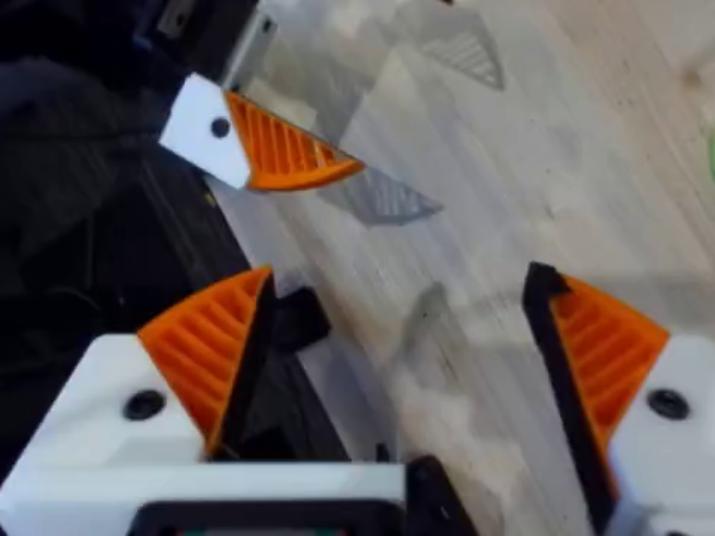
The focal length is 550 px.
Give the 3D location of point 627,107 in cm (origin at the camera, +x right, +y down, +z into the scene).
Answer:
(19.1, -11.4, 37.2)

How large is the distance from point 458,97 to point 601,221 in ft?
0.47

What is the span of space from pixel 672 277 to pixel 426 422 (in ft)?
0.70

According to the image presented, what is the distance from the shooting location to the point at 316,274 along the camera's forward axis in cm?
46.2

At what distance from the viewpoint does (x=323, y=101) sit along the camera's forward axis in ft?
1.49

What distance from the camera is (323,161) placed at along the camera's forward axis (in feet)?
0.88

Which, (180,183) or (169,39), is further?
(180,183)

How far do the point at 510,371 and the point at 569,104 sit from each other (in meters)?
0.20

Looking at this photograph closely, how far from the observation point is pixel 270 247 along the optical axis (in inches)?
18.74

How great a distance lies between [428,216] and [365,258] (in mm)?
62

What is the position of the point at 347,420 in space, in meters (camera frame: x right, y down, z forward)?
(-0.008, 0.128, 0.459)

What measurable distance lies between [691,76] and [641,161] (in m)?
0.07

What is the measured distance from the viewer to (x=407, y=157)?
43.0 centimetres

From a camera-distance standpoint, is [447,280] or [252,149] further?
[447,280]

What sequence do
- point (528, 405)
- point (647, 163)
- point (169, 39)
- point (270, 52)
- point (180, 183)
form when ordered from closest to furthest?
point (169, 39) → point (647, 163) → point (528, 405) → point (270, 52) → point (180, 183)

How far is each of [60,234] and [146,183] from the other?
1.131 ft

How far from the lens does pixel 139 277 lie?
1.59 m

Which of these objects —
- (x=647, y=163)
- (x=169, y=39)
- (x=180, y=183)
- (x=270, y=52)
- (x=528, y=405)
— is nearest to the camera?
(x=169, y=39)

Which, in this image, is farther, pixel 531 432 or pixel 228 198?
pixel 228 198

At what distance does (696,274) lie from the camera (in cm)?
36.2

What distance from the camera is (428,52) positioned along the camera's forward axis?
420mm

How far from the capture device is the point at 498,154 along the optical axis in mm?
405

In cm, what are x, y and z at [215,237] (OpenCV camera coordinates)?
(-38.3, -8.3, 150.4)
